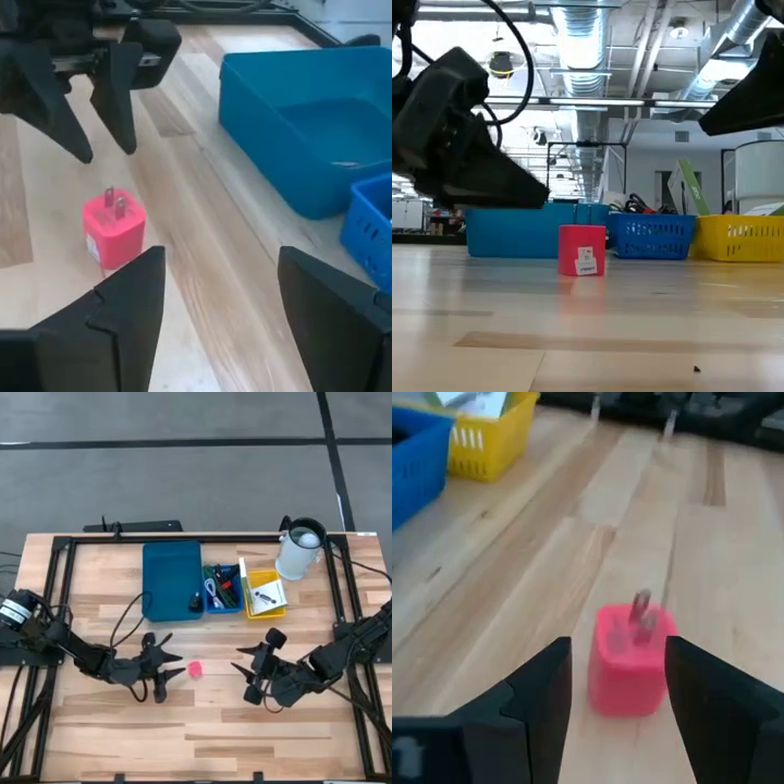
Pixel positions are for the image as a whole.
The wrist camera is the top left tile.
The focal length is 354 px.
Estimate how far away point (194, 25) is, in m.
0.59
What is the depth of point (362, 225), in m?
0.26
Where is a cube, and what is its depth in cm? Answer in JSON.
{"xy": [111, 227], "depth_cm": 22.1}
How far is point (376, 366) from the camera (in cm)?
6.0
